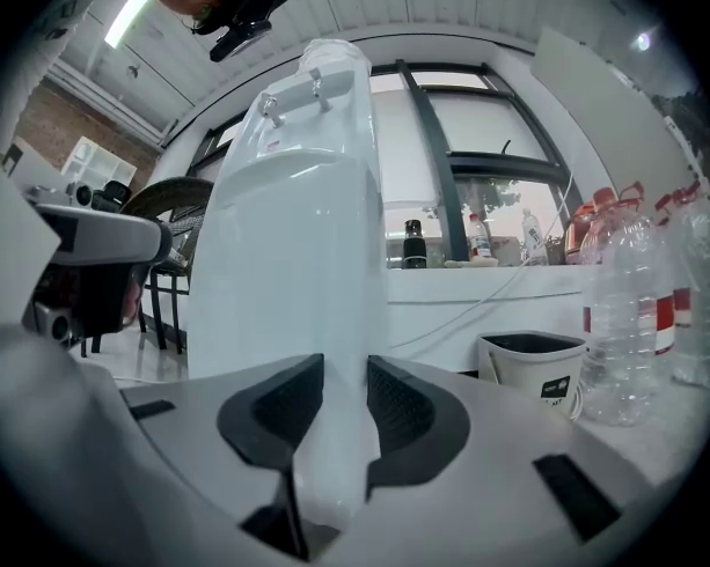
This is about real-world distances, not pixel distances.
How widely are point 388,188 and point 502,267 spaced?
0.698 m

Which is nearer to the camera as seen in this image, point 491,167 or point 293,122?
point 293,122

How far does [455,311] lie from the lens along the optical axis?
1.437 ft

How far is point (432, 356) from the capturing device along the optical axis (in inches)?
16.94

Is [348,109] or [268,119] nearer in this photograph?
[348,109]

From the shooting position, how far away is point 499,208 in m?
0.764

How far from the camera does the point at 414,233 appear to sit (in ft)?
2.238

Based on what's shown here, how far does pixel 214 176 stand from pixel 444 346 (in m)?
2.428

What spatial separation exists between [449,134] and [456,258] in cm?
84.1

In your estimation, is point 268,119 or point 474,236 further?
point 474,236

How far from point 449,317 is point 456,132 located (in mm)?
1177

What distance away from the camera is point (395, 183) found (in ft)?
2.846

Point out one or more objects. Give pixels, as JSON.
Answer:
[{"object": "dispenser", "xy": [292, 238]}, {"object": "small bin", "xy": [534, 366]}]

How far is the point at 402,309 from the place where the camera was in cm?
46.7

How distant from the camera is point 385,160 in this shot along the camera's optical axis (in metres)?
0.894

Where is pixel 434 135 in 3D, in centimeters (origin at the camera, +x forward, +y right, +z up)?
(79.1, 48.4, 86.7)

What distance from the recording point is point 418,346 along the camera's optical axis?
0.441 meters

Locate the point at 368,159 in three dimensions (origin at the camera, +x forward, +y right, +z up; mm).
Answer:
(185, 18, 152)
